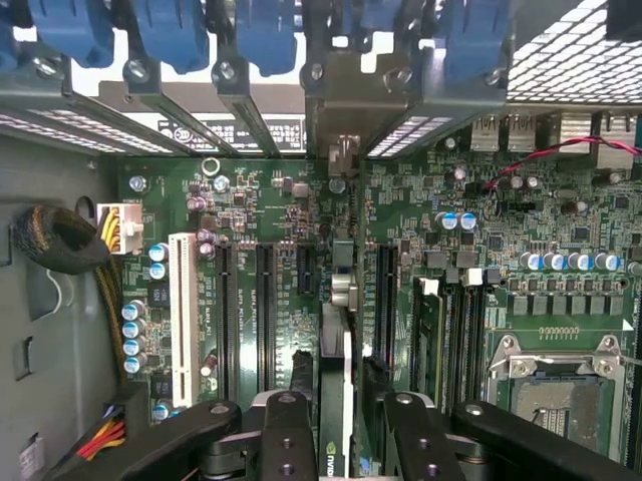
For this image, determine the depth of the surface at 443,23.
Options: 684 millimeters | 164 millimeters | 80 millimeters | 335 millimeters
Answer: 80 millimeters
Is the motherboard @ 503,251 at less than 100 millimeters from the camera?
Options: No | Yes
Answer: No
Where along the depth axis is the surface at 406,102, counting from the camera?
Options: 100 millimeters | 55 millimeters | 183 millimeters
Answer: 100 millimeters
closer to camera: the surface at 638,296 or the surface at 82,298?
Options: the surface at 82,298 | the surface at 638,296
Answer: the surface at 82,298
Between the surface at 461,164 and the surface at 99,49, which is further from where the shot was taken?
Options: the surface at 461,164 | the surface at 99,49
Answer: the surface at 461,164
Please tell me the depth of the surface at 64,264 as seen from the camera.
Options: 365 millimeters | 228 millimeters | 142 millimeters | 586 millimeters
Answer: 142 millimeters
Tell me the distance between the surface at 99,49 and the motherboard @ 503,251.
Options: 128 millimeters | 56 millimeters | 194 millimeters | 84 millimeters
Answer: 194 millimeters
